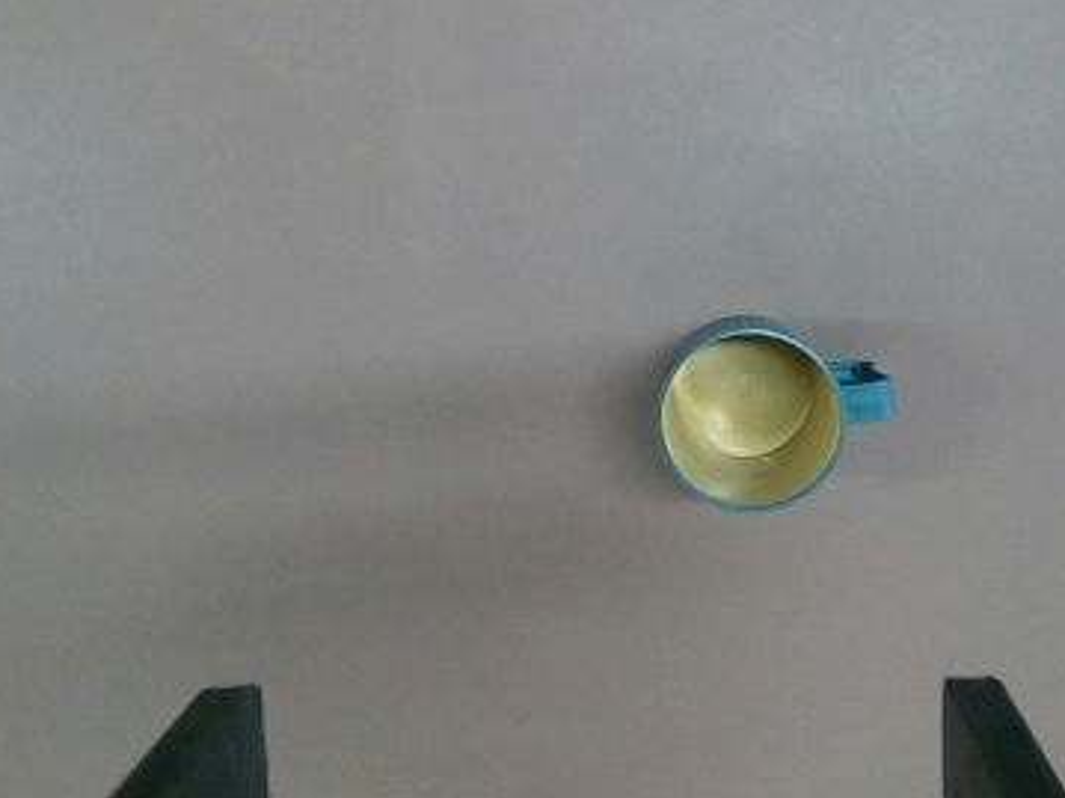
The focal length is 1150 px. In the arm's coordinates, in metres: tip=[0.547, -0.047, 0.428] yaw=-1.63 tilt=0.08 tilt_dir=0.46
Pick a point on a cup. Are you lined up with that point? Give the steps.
Cup: pixel (754, 404)
Going straight down, the gripper lands at: (679, 379)
Gap right in the image ≈ 0.036 m
Gap up in the image ≈ -0.025 m
Image right, in the arm's axes = (cos(yaw), sin(yaw)) = (cos(-1.63), sin(-1.63)) = (-0.059, -0.998)
Image up, in the arm's axes = (-sin(yaw), cos(yaw)) = (0.998, -0.059)
Move = gap right · image right + gap up · image up = 0.036 · (-0.059, -0.998) + (-0.025) · (0.998, -0.059) = (-0.027, -0.034) m
Goal = tip + move = (0.547, -0.047) + (-0.027, -0.034) = (0.520, -0.081) m
Length of the move = √((-0.027)² + (-0.034)²) = 0.043 m
Lined up (within 0.02 m)? 0.043 ≥ 0.02, so no
